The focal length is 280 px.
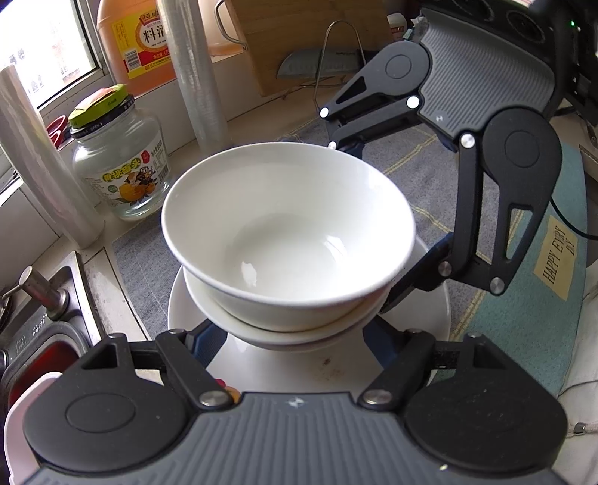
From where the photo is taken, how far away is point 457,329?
0.603 feet

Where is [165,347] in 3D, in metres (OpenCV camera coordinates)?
(-0.045, 0.034, 0.085)

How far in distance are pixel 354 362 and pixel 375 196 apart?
105mm

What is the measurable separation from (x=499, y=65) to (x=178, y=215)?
0.557 ft

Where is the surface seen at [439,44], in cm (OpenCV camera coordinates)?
(7.9, -11.3, 10.7)

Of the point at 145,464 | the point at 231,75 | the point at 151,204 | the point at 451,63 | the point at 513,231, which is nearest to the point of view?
the point at 145,464

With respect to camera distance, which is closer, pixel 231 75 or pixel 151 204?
pixel 151 204

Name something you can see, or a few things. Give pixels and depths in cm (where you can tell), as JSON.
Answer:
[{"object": "oil bottle", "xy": [135, 40], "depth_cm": 24.4}, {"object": "white bowl", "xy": [287, 231], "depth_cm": 15.9}, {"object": "glass jar", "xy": [119, 164]}, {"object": "white plate", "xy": [336, 366], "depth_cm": 16.8}]

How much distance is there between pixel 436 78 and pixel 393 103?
1.21 inches

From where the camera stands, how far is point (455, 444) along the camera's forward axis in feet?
0.127

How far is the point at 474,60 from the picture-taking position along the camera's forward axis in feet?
0.309

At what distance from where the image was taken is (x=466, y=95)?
0.338 ft

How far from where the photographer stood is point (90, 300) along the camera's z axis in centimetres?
23.1

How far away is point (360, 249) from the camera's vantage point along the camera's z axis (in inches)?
5.66

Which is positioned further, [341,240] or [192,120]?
[192,120]

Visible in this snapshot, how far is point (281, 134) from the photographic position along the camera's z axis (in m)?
0.371

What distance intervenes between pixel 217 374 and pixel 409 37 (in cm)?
69.7

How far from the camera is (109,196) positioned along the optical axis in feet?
0.848
